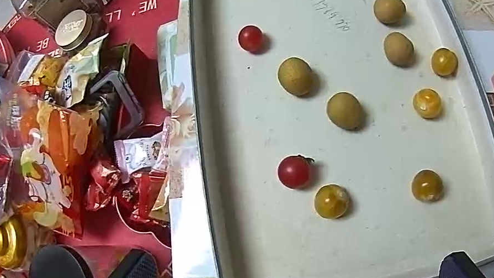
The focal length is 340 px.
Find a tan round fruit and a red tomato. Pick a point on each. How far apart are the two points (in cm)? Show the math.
Tan round fruit: pixel (398, 47), depth ~ 24.7 cm
Red tomato: pixel (294, 169), depth ~ 22.9 cm
Gap across the image ~ 12.3 cm
Depth gap = 24.7 - 22.9 = 1.8 cm
Total distance = sqrt(gap across the image**2 + depth gap**2) = sqrt(12.3**2 + 1.8**2) = 12.4 cm
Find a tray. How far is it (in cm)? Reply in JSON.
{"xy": [282, 259], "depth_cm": 23.8}
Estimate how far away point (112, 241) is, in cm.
41.8
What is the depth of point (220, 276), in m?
0.21
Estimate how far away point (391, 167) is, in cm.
24.6
